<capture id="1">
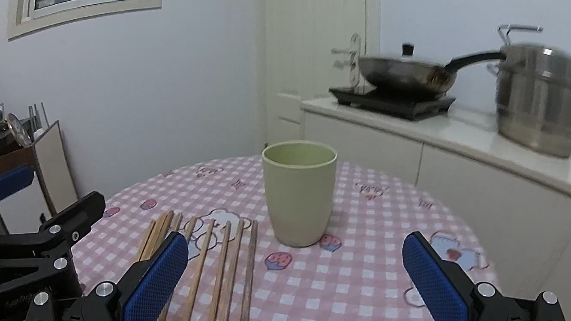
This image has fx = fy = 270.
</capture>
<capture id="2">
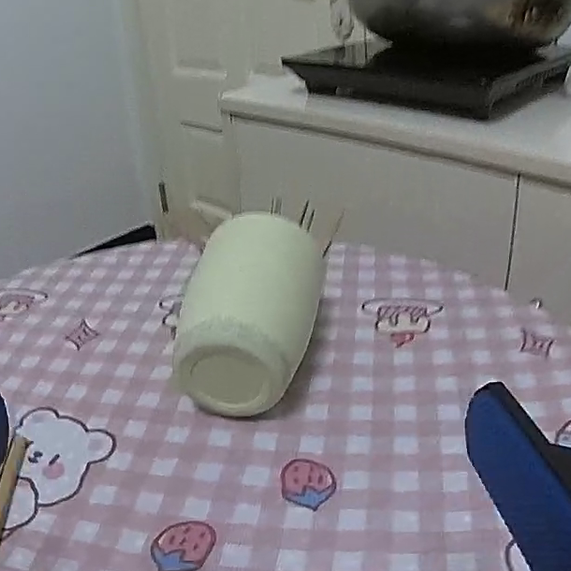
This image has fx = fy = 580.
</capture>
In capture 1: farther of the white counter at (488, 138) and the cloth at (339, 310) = The white counter
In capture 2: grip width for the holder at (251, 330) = 7.3 cm
